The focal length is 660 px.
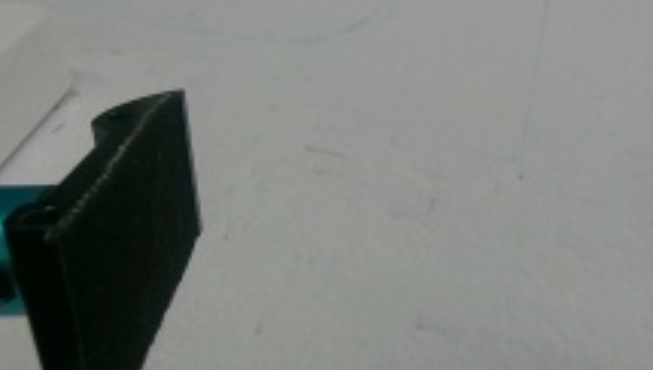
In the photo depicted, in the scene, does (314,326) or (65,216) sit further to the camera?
(314,326)

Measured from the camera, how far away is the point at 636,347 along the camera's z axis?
0.487ft

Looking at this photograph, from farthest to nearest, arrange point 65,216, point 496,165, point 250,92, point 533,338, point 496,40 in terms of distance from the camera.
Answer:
point 496,40, point 250,92, point 496,165, point 533,338, point 65,216

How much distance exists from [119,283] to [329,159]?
0.128 metres

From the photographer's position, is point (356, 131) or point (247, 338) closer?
point (247, 338)

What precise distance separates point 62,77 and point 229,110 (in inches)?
2.33

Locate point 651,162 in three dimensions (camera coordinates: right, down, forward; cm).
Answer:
(10.2, -0.7, 19.9)

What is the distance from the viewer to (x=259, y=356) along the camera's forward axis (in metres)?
0.153

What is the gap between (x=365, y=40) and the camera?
0.872 ft

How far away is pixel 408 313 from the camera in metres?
0.159

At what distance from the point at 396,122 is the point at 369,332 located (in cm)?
8.6

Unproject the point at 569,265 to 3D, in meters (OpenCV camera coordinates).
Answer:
(0.063, 0.021, 0.168)

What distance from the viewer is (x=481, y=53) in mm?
254

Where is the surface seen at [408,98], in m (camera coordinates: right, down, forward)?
(0.029, -0.031, 0.232)

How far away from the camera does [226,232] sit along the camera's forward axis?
184mm

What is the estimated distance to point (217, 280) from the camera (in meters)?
0.171

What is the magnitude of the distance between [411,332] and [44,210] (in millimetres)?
101

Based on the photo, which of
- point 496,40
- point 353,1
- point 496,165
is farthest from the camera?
point 353,1

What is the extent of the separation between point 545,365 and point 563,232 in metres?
0.045

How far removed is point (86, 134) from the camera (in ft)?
0.724

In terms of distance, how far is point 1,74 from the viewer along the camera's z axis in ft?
0.670

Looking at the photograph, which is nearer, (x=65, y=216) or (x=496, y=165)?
(x=65, y=216)
